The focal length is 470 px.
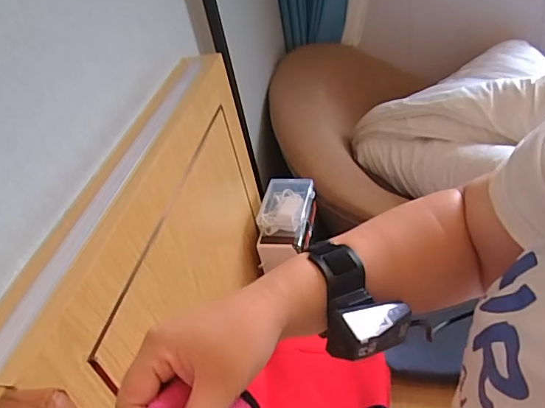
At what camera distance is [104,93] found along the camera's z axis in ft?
1.993

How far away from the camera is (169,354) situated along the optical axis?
29.4cm

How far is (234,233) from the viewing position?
36.00 inches

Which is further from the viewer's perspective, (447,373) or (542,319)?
(447,373)

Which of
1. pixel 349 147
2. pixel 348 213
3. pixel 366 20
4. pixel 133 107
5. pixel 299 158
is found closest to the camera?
pixel 133 107

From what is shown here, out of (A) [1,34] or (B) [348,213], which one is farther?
(B) [348,213]

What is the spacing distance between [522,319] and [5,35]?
49.6 centimetres

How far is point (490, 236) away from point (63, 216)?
433 millimetres

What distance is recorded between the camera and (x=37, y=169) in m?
0.486

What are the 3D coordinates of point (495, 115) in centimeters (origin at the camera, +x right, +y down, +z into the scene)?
(49.3, -19.5, 102.3)

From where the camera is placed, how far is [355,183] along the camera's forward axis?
1.075m

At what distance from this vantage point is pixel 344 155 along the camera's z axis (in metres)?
1.178

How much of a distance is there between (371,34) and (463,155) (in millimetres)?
1055

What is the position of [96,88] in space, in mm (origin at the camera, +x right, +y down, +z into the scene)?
(-218, -143, 593)

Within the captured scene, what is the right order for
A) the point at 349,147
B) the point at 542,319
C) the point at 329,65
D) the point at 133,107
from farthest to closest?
the point at 329,65 > the point at 349,147 > the point at 133,107 > the point at 542,319

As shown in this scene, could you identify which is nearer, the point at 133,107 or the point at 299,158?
the point at 133,107

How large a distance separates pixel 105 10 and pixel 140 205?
0.949 ft

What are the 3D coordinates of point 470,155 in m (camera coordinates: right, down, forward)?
(0.420, -0.102, 0.982)

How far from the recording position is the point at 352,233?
39.7 centimetres

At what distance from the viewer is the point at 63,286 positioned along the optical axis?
1.359 ft

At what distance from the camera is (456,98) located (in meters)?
1.043

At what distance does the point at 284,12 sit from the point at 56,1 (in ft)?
3.631

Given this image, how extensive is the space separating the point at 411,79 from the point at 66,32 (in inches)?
52.55
